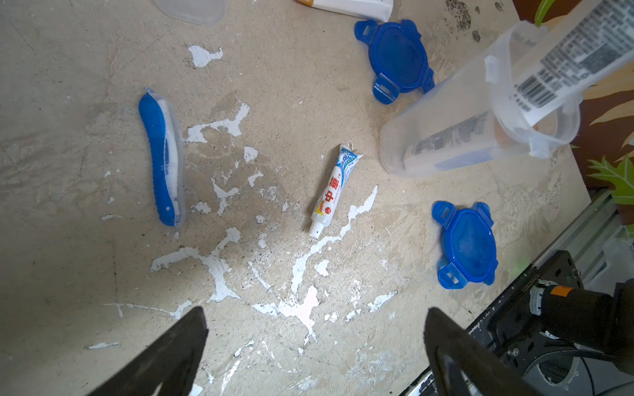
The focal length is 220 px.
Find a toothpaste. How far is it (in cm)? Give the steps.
Location: (334, 191)
Edges: (311, 236), (351, 150)
Span in the image = √((351 − 311)² + (236 − 150)²) = 95 px
Physical span ≈ 9.3 cm
Distance = focal length × physical span ÷ span in the image = 220 × 9.3 ÷ 95 = 21.5 cm
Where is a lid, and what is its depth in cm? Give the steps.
Location: (395, 58)
Edges: (384, 23), (406, 92)
Span in the image = √((406 − 384)² + (92 − 23)²) = 72 px
Physical span ≈ 8.7 cm
Distance = focal length × physical span ÷ span in the image = 220 × 8.7 ÷ 72 = 26.6 cm
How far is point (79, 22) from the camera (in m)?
0.18
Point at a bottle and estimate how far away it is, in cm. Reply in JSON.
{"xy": [566, 68], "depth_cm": 12.2}
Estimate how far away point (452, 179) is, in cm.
30.0
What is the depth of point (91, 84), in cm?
18.1
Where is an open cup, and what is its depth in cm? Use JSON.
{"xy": [463, 130], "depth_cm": 16.5}
